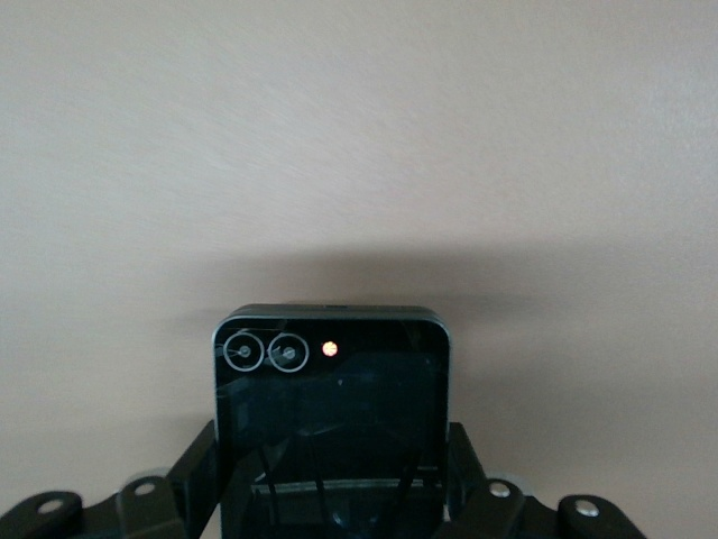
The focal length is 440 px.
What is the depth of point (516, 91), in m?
0.16
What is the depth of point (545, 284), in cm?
17.0
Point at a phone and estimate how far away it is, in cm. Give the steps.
Position in the image: (332, 392)
Endpoints: (217, 421), (447, 421)
Apparent size = 447 − 217 = 230 px
True size ≈ 7.0 cm
Depth = focal length × true size / apparent size = 440 × 7.0 / 230 = 13.4 cm
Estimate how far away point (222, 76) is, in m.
0.16
